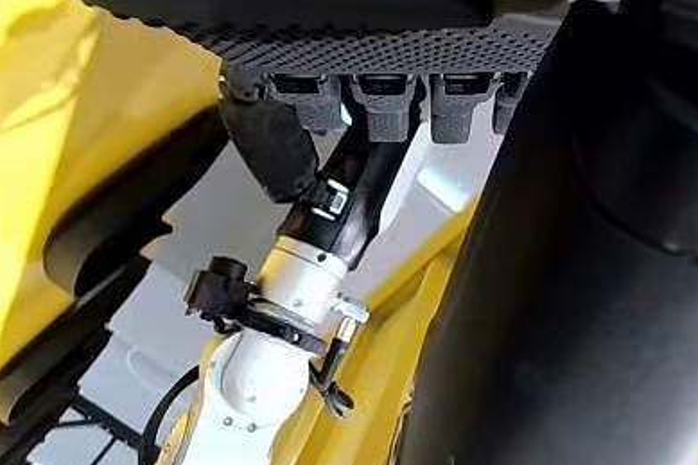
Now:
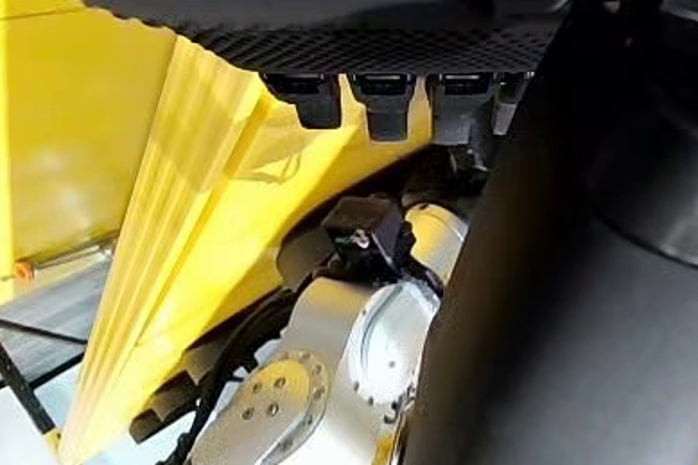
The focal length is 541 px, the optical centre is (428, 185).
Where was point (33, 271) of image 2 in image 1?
out of view
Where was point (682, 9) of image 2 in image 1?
on the gripper
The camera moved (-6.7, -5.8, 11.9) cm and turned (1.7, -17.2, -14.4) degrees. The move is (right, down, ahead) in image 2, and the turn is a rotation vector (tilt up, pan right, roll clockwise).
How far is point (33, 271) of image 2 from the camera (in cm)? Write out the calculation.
Match in image 1: out of view, so can't triangulate
Depth by eye ≈ 102.9 cm
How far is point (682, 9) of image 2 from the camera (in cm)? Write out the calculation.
Match in image 1: it moves with the camera, so can't triangulate
Depth by eye ≈ 5.3 cm
